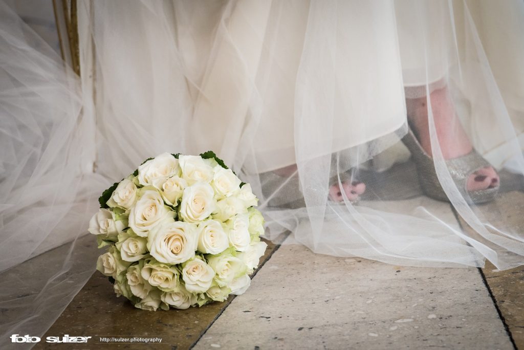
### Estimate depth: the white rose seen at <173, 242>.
1.05 m

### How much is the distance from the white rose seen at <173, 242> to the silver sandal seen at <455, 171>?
0.47 m

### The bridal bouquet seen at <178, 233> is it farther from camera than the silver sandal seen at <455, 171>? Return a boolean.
False

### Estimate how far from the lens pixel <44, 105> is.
1.38 m

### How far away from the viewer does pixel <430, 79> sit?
1.23 m

